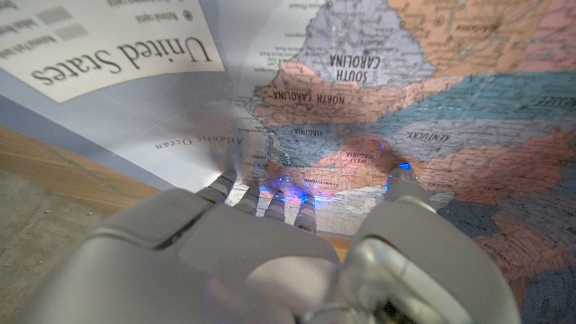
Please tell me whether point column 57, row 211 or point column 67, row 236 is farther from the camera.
point column 67, row 236
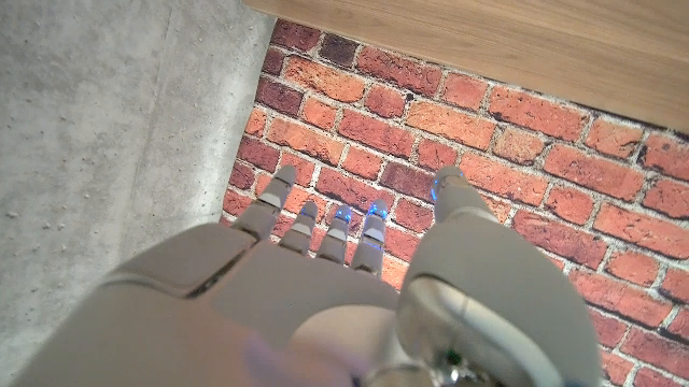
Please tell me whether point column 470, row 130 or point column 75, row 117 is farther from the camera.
point column 470, row 130
